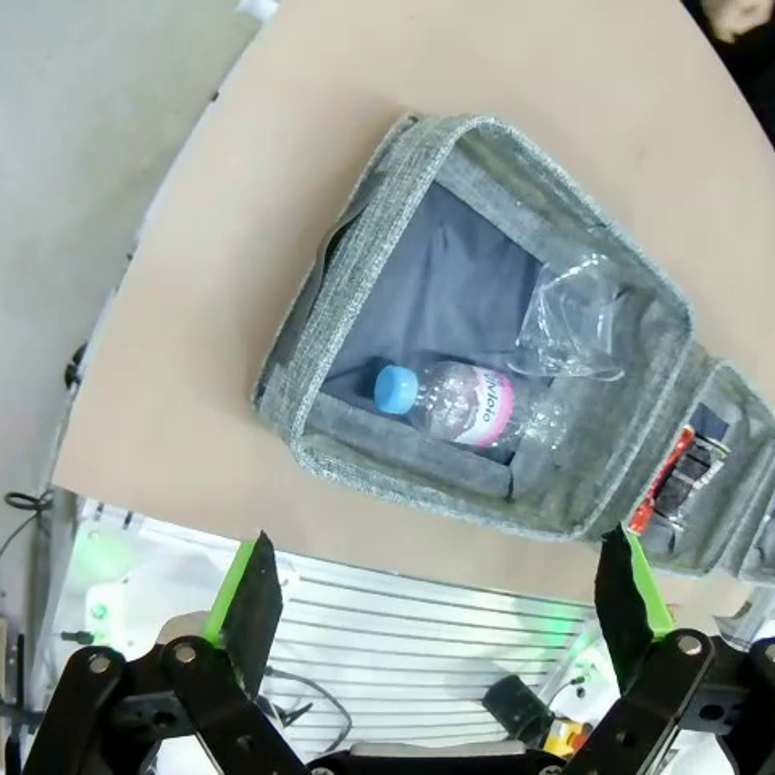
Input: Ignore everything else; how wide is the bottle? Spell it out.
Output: fifty-nine millimetres
